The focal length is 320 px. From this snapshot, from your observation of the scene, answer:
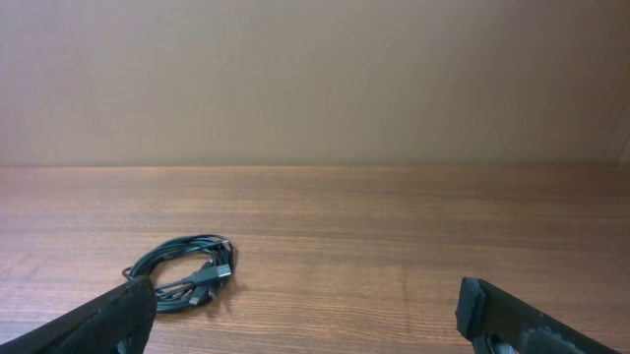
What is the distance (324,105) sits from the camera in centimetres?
60.2

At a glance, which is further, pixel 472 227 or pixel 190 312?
pixel 472 227

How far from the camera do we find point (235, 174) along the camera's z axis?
2.027 feet

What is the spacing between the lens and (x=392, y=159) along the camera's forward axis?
0.638m

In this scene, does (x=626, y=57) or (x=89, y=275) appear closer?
(x=89, y=275)

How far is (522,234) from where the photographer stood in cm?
41.4

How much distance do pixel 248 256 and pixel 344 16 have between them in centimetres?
41.4

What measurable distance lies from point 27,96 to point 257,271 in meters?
0.644

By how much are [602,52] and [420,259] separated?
48.5cm

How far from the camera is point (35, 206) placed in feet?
1.769

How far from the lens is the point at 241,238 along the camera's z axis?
0.432m

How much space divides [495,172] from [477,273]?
296 millimetres

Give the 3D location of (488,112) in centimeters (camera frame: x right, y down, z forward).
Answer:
(32.4, -11.7, 58.1)

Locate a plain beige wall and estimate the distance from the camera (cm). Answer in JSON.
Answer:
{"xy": [315, 80], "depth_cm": 58.3}

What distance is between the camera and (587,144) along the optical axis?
0.590 m

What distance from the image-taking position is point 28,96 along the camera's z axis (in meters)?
0.643

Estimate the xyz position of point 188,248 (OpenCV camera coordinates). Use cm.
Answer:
(-15.5, 9.1, 40.1)

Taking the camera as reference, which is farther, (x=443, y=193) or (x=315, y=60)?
(x=315, y=60)
